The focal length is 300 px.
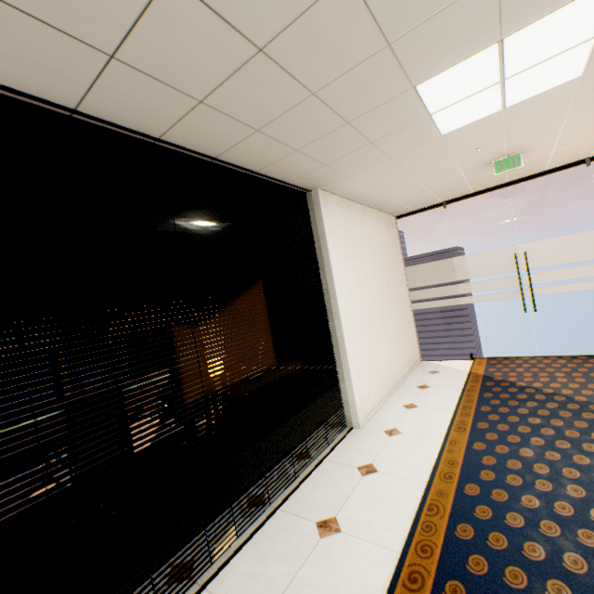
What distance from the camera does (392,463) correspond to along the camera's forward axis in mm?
2846

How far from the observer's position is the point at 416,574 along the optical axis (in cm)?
174

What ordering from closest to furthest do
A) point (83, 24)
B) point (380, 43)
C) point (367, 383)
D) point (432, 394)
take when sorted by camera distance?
point (83, 24) → point (380, 43) → point (367, 383) → point (432, 394)

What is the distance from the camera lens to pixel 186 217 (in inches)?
90.4

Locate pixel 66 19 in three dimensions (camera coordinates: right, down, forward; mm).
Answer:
(-937, -1125, 1206)

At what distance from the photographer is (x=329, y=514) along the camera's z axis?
234 centimetres

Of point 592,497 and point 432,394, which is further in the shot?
point 432,394

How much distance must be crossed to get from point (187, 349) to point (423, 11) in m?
2.37

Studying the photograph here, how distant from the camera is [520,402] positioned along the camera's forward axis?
3576 millimetres

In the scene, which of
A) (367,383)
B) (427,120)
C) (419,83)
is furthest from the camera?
(367,383)

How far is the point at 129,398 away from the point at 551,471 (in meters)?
3.19

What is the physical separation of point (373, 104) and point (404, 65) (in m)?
0.35

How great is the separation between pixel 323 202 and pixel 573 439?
3.46 metres

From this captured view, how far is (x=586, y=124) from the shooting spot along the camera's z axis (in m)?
3.19

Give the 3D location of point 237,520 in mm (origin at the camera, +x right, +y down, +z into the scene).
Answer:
(-455, 1695, 2256)

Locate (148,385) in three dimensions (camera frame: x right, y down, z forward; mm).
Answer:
(-946, 563, 1887)

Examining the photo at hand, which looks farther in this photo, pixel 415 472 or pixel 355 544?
pixel 415 472

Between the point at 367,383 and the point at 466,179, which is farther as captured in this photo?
the point at 466,179

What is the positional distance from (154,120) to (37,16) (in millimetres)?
734

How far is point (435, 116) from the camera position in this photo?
2.46 metres

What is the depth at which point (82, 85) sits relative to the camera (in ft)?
5.05

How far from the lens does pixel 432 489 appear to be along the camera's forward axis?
7.86 ft

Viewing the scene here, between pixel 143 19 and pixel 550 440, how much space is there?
4186mm
